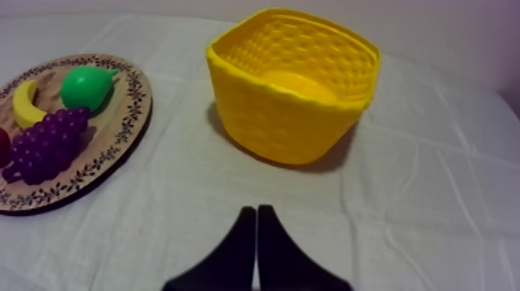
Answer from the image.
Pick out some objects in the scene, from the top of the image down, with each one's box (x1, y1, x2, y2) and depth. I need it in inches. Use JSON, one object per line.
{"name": "yellow plastic basket", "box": [207, 9, 381, 164], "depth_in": 18.0}
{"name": "round wooden plate", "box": [0, 54, 152, 215], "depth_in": 12.7}
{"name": "green toy fruit", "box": [61, 67, 118, 112], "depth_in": 12.7}
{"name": "yellow toy banana", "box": [13, 80, 46, 130], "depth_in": 11.3}
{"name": "purple toy grapes", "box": [2, 108, 91, 185], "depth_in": 9.8}

